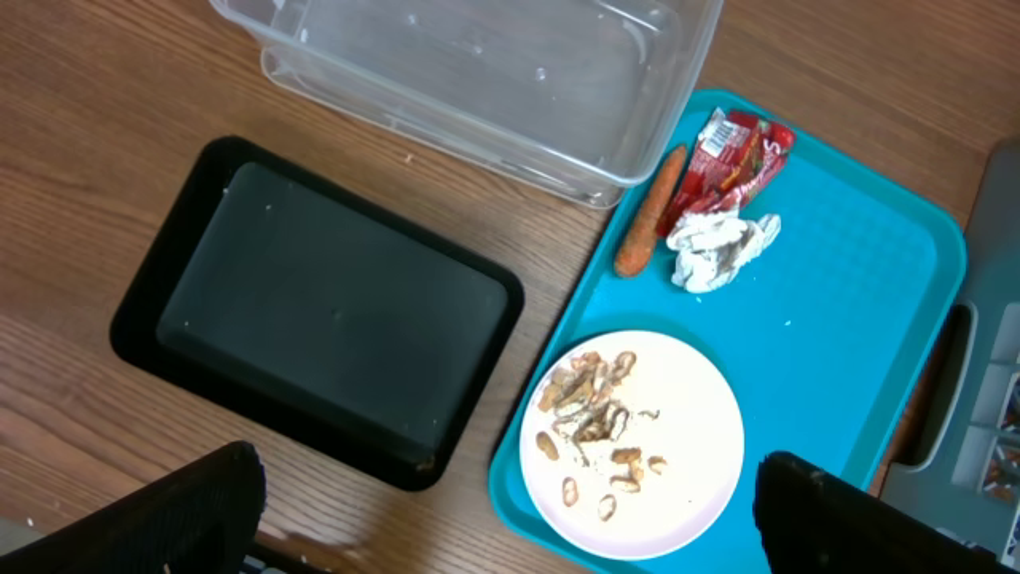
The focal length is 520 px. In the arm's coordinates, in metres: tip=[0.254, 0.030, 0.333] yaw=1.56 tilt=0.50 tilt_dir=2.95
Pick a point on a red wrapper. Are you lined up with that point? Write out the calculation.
Red wrapper: at (738, 160)
Going straight down, the gripper lands at: (468, 342)
Gap right in the picture: about 0.225 m
Gap up in the picture: about 0.156 m
Picture right, in the arm's axes = (cos(yaw), sin(yaw)) = (cos(1.56), sin(1.56)) = (0.011, 1.000)
Picture up, in the arm's axes = (-sin(yaw), cos(yaw)) = (-1.000, 0.011)
Move = gap right * picture right + gap up * picture up = 0.225 * (0.011, 1.000) + 0.156 * (-1.000, 0.011) = (-0.154, 0.227) m
Target = tip + move = (0.254, 0.030) + (-0.154, 0.227) = (0.100, 0.257) m
Length of the move = sqrt((-0.154)^2 + 0.227^2) = 0.274 m
Lined up (within 0.02 m)? 0.274 >= 0.02, so no
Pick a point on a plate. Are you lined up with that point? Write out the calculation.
Plate: at (663, 515)
Going straight down, the gripper lands at: (468, 342)
Gap right in the picture: about 0.165 m
Gap up in the picture: about -0.144 m
Picture right, in the arm's axes = (cos(yaw), sin(yaw)) = (cos(1.56), sin(1.56)) = (0.011, 1.000)
Picture up, in the arm's axes = (-sin(yaw), cos(yaw)) = (-1.000, 0.011)
Move = gap right * picture right + gap up * picture up = 0.165 * (0.011, 1.000) + (-0.144) * (-1.000, 0.011) = (0.146, 0.163) m
Target = tip + move = (0.254, 0.030) + (0.146, 0.163) = (0.400, 0.193) m
Length of the move = sqrt(0.146^2 + 0.163^2) = 0.219 m
Lined up (within 0.02 m)? 0.219 >= 0.02, so no
